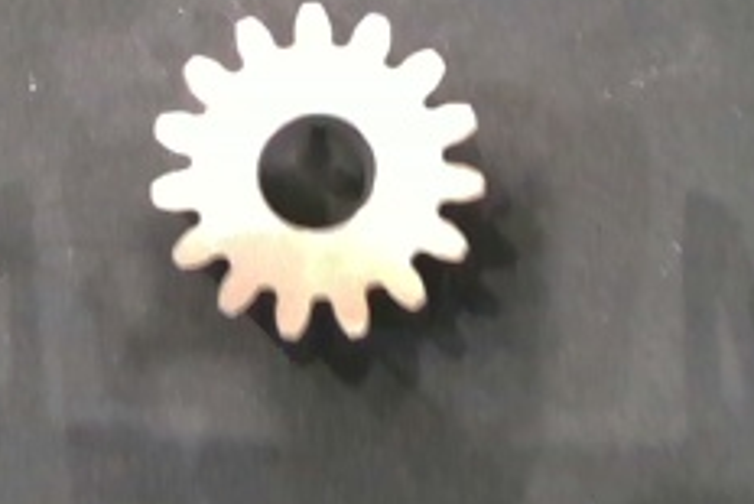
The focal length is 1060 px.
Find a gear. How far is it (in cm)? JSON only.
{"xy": [316, 86], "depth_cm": 13.6}
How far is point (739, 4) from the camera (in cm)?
15.9
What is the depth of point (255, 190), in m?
0.14
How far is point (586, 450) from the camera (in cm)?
16.1
